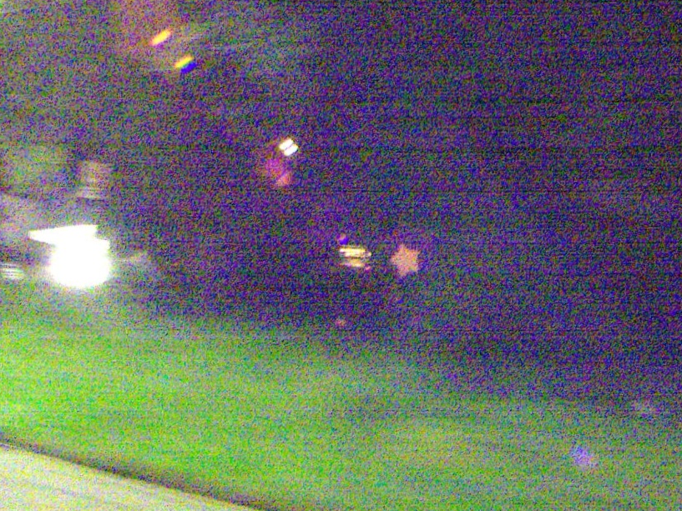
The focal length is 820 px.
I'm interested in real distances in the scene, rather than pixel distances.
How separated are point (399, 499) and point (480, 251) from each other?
6140 millimetres

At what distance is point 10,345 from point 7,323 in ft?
6.72

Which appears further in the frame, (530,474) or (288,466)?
(288,466)

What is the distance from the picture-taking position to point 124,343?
10202 mm

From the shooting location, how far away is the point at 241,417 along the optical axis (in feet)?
24.6

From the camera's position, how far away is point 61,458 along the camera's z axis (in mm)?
7309

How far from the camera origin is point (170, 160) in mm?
14797

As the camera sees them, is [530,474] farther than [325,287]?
No

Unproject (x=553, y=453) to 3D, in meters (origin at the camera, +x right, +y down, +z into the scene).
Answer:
(1.70, 1.51, 6.31)

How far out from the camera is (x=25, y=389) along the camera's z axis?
30.0 ft

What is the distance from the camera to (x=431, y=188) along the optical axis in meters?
14.4

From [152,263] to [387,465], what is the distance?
975 centimetres

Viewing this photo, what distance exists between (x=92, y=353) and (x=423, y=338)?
470 centimetres

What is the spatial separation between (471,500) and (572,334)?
7.76m

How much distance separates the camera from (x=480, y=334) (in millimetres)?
11881

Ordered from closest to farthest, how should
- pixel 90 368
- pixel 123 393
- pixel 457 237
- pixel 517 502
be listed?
pixel 517 502 < pixel 123 393 < pixel 90 368 < pixel 457 237

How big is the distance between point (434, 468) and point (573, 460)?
3.53 ft

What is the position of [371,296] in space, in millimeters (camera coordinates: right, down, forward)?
(718, 882, 18539)

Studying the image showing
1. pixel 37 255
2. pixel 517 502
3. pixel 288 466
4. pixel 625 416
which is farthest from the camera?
pixel 37 255

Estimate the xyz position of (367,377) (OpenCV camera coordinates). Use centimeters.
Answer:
(27, 115, 813)

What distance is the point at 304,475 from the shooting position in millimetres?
6359

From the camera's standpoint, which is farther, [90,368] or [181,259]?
[181,259]

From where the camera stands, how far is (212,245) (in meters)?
19.4
